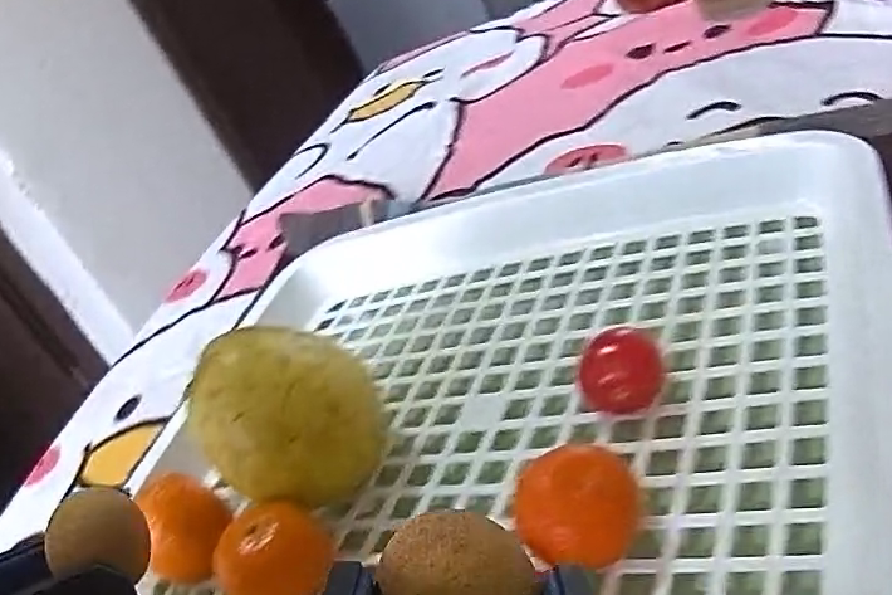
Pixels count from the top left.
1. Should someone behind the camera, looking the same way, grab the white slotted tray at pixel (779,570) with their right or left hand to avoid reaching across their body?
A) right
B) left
A
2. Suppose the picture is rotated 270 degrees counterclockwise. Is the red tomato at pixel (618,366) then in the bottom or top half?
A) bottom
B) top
A
